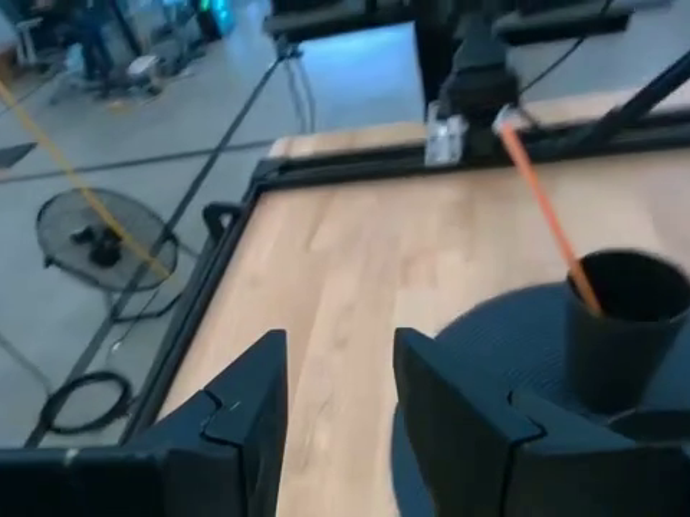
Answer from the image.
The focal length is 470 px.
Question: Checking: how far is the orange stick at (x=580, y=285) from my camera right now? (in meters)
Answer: 0.340 m

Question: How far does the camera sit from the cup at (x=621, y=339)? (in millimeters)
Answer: 317 mm

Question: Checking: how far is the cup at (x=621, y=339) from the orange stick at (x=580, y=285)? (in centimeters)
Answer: 4.6 cm

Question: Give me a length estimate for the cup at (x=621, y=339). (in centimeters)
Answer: 13.0 cm

